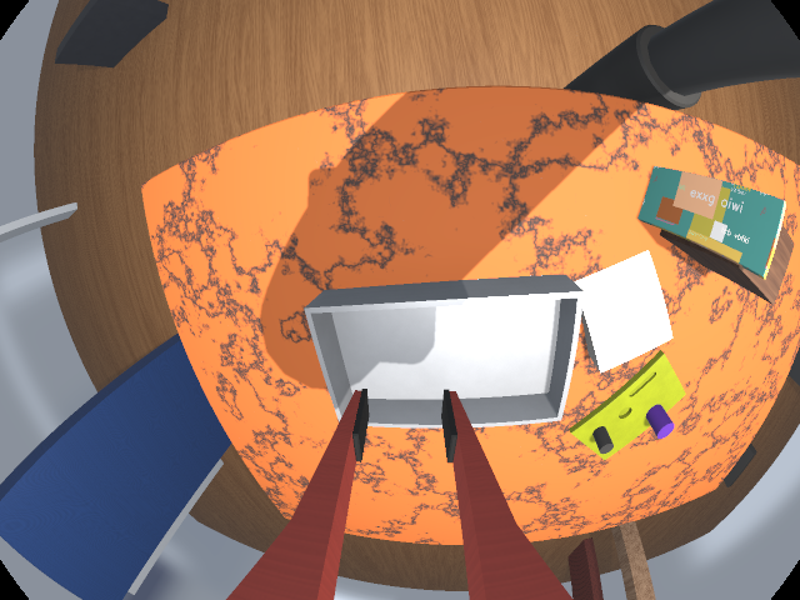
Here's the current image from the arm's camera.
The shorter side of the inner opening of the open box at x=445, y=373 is 13.0 cm.
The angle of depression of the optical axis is 66 deg.
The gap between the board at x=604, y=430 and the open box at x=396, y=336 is 7.3 cm.
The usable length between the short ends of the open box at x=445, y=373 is 22.7 cm.
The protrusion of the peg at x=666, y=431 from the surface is 3.8 cm.
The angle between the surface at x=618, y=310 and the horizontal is 22 deg.
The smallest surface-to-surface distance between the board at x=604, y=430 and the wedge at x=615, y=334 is 4.2 cm.
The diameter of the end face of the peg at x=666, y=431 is 2.8 cm.
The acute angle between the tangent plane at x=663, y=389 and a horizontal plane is 0 deg.
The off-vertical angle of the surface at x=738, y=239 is 14 deg.
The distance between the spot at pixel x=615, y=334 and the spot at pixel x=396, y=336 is 22.2 cm.
